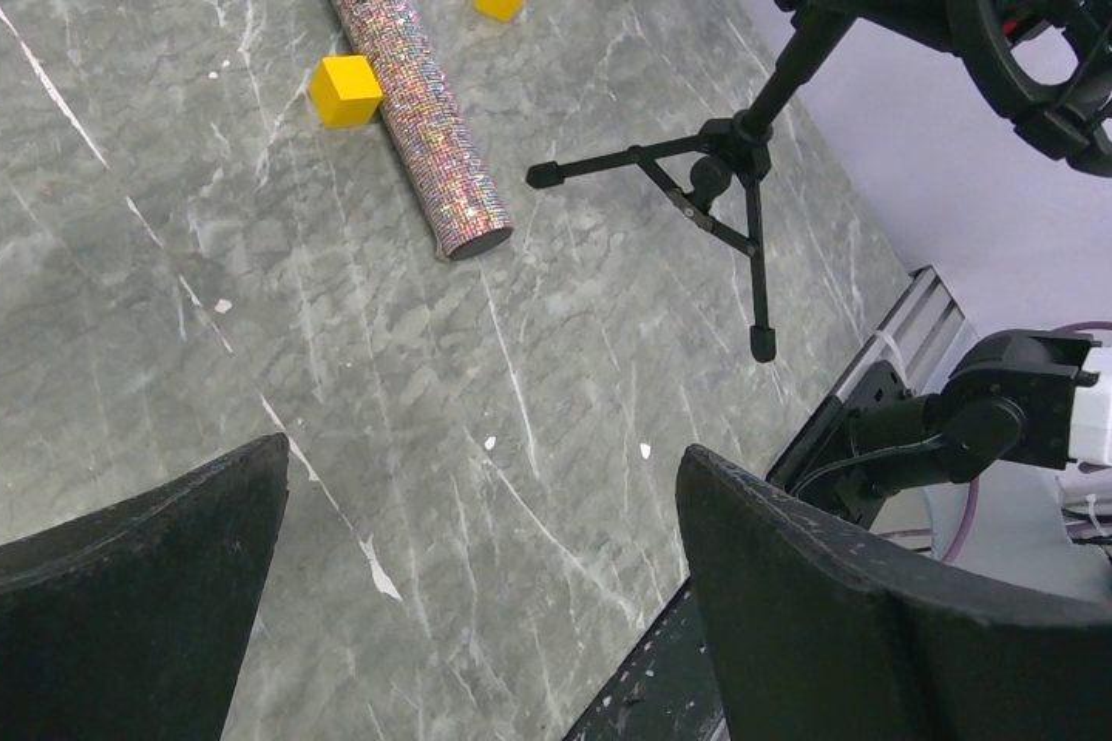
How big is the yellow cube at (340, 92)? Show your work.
Actual size ≈ 3.4 cm
Edge pixels: (315, 105), (374, 76)
Size in pixels = √((374 − 315)² + (105 − 76)²) = 66 px
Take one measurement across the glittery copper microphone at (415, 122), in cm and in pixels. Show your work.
Actual size ≈ 3.6 cm
Edge pixels: (391, 133), (456, 106)
Size in pixels = √((456 − 391)² + (133 − 106)²) = 70 px
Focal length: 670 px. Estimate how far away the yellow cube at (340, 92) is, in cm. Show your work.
Depth = focal length × actual size ÷ size in pixels = 670 × 3.4 ÷ 66 = 34.5 cm
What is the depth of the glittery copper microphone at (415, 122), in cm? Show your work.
Depth = focal length × actual size ÷ size in pixels = 670 × 3.6 ÷ 70 = 34.5 cm
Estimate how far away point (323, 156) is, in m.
0.343
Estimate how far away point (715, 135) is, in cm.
35.2
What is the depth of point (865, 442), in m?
0.479
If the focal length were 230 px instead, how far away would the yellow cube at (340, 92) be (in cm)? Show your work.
Depth = focal length × actual size ÷ size in pixels = 230 × 3.4 ÷ 66 = 11.8 cm
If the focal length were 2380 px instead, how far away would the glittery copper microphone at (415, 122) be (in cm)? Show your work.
Depth = focal length × actual size ÷ size in pixels = 2380 × 3.6 ÷ 70 = 122.4 cm
